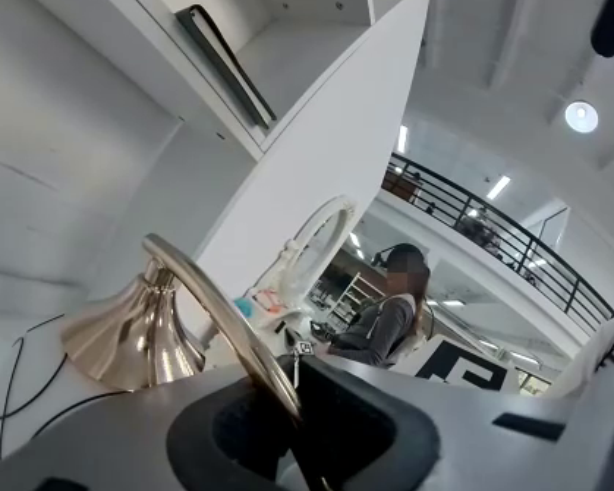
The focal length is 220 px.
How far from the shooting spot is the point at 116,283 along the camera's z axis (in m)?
0.349

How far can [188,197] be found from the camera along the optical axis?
324mm

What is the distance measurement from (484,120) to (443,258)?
123.98 inches

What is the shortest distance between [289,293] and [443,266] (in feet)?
10.977

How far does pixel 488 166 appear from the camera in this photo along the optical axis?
4056mm

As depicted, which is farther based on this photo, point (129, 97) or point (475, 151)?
point (475, 151)

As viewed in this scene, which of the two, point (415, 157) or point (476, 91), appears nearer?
point (476, 91)

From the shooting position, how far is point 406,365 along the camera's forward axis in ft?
0.430

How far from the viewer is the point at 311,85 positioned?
0.927 ft

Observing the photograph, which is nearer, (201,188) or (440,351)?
(440,351)

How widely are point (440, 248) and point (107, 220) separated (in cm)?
411.0

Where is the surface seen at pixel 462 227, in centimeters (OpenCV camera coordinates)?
(286.5, -32.6, 363.7)

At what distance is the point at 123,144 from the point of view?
12.38 inches

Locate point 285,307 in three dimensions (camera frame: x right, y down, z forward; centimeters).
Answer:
(-12.1, 34.5, 120.3)

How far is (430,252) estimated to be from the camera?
11.495 feet

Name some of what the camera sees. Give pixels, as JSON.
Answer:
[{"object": "lamp", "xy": [219, 314]}, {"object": "thin black cord", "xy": [10, 377]}]

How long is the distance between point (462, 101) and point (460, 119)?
0.385 m

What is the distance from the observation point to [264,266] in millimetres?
1061
